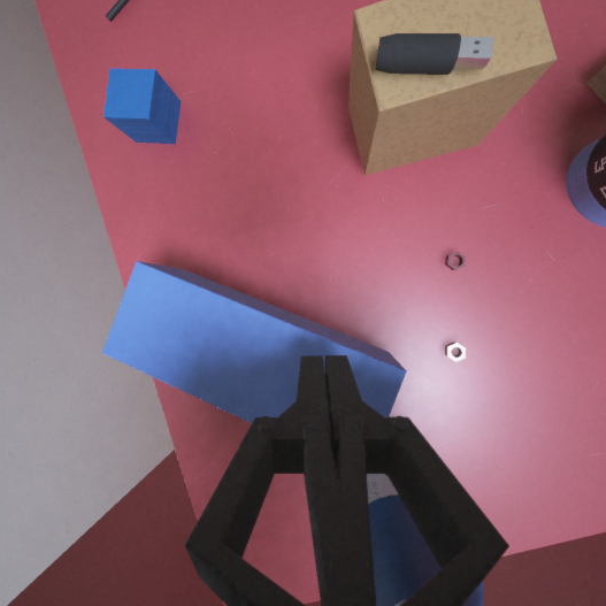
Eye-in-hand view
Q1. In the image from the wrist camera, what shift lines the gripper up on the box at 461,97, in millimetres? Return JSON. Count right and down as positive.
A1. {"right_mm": 59, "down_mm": -99}

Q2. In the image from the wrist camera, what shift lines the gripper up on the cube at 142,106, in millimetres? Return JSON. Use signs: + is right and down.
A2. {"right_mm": -106, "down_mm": -96}

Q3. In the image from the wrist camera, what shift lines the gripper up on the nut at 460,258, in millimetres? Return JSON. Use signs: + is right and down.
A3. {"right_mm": 87, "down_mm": -17}

